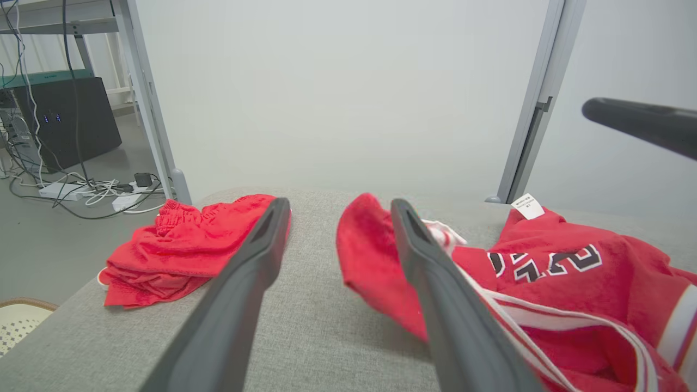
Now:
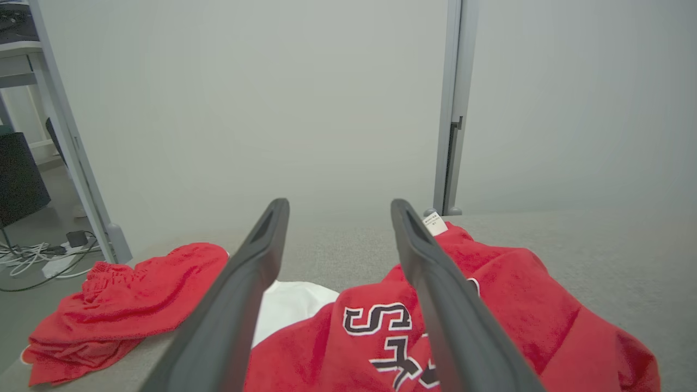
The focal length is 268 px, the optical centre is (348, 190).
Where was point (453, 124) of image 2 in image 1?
[538, 105]
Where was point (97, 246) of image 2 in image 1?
[160, 188]
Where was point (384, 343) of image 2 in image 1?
hidden
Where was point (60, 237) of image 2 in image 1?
[128, 176]
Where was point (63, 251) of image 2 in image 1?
[131, 189]
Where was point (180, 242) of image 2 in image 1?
[242, 192]
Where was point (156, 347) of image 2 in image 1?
hidden
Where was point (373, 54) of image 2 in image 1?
[459, 15]
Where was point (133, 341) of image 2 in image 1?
[201, 279]
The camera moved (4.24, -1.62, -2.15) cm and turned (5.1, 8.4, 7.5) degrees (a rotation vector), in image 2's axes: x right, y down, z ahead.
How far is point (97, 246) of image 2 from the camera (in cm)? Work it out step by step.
Same point in image 1: (160, 188)
Lens distortion: too large to triangulate
Estimated depth ≈ 111.6 cm
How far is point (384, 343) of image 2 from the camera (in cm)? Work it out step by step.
Same point in image 1: hidden, so can't triangulate
Estimated depth ≈ 21.1 cm
